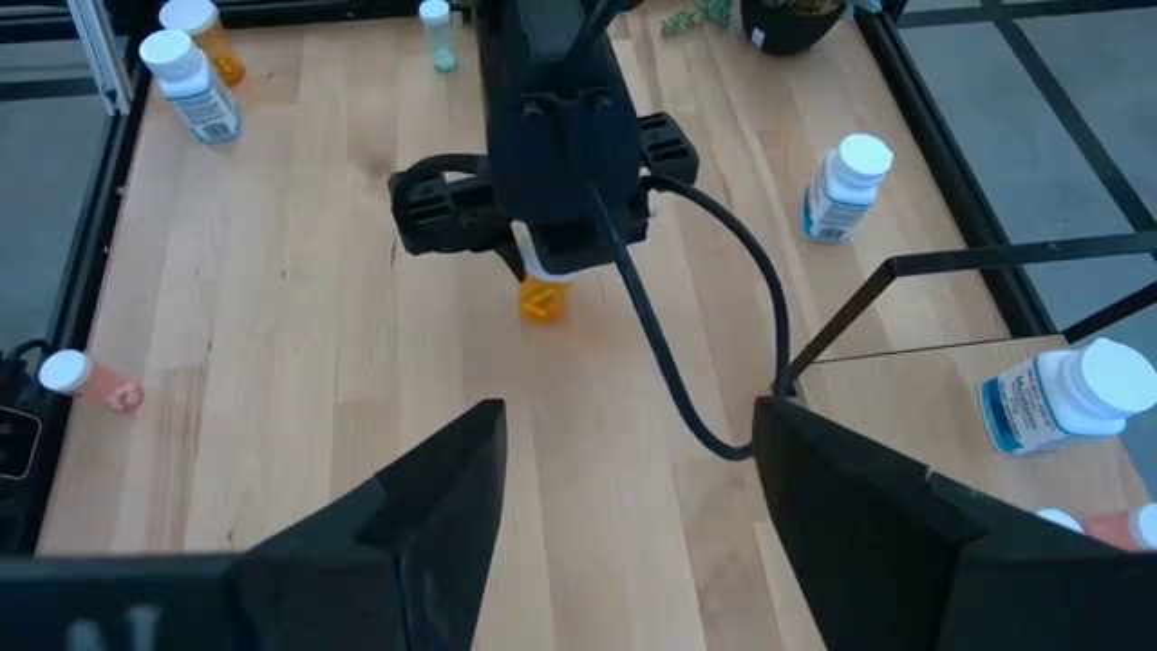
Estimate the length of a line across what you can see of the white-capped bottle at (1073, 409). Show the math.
True span ≈ 5.1 cm
Endpoints: (1058, 351), (1082, 442)
Span in pixels = √((1082 - 1058)² + (442 - 351)²) = 94 px
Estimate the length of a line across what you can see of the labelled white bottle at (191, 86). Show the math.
True span ≈ 4.1 cm
Endpoints: (171, 100), (213, 73)
Span in pixels = √((213 - 171)² + (100 - 73)²) = 50 px
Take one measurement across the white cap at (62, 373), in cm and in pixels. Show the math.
True span ≈ 2.7 cm
Endpoints: (54, 392), (74, 351)
Span in pixels = √((74 - 54)² + (392 - 351)²) = 46 px
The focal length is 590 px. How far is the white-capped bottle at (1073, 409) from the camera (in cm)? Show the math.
Distance from the camera = focal length × true span / span in pixels = 590 × 5.1 / 94 = 32.0 cm
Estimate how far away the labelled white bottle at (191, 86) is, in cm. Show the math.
Distance from the camera = focal length × true span / span in pixels = 590 × 4.1 / 50 = 48.4 cm
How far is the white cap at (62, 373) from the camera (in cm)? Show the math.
Distance from the camera = focal length × true span / span in pixels = 590 × 2.7 / 46 = 34.6 cm
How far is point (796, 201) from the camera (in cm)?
51.1
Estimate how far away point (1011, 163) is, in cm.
159.9
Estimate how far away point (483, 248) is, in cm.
34.5
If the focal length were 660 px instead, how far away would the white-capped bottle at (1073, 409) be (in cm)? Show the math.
Distance from the camera = focal length × true span / span in pixels = 660 × 5.1 / 94 = 35.8 cm
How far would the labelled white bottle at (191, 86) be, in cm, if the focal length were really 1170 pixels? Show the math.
Distance from the camera = focal length × true span / span in pixels = 1170 × 4.1 / 50 = 95.9 cm
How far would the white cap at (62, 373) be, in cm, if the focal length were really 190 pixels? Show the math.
Distance from the camera = focal length × true span / span in pixels = 190 × 2.7 / 46 = 11.2 cm
